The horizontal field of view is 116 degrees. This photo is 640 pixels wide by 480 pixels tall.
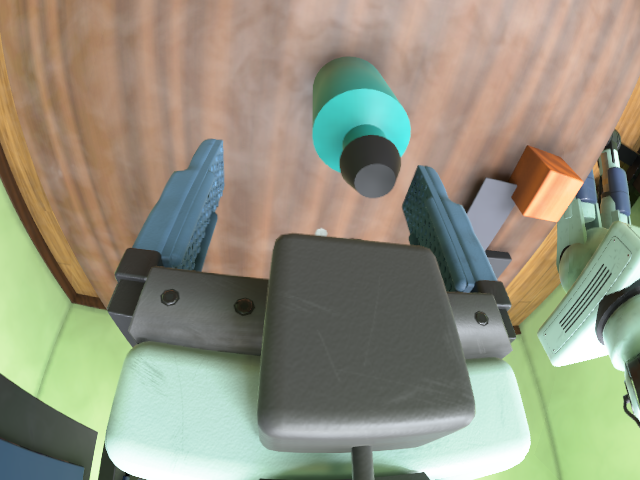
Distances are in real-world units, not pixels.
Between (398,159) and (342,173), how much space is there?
1.15 inches

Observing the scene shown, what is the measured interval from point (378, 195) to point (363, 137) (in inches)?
1.16

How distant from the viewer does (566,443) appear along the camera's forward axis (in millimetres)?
1353

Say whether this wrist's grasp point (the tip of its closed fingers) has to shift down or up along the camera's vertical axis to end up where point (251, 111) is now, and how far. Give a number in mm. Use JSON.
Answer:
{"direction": "up", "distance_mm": 80}

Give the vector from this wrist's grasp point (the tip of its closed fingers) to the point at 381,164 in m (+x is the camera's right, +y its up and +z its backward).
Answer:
(0.029, 0.002, 0.014)

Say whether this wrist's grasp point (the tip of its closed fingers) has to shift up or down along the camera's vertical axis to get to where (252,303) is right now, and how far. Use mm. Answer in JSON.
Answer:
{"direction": "down", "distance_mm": 47}

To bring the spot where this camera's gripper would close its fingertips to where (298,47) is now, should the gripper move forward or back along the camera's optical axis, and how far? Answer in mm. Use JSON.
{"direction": "forward", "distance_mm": 66}

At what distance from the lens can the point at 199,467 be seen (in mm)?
43

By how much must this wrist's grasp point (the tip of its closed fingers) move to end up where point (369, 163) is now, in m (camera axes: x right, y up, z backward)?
(0.023, 0.002, 0.014)

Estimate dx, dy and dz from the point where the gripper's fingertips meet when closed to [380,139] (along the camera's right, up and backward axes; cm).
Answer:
(3.0, 1.6, 0.8)

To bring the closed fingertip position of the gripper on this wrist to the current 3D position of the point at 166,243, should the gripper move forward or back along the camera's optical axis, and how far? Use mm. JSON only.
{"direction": "back", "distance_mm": 64}

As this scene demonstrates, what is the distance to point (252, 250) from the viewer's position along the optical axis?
38.6cm

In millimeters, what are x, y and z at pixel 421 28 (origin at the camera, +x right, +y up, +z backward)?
(81, 170, -207)

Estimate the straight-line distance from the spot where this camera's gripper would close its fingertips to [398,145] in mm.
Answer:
59

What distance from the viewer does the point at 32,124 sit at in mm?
236

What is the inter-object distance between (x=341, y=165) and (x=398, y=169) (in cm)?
2.9

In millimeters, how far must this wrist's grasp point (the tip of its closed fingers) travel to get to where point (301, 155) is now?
148

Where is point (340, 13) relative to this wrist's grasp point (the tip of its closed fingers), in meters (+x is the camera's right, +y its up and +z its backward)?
(0.016, 0.141, -0.046)

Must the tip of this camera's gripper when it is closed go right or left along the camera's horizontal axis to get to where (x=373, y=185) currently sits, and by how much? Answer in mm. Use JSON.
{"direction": "right", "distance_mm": 26}

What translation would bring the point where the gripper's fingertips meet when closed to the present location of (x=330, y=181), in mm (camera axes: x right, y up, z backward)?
(11, 26, -161)
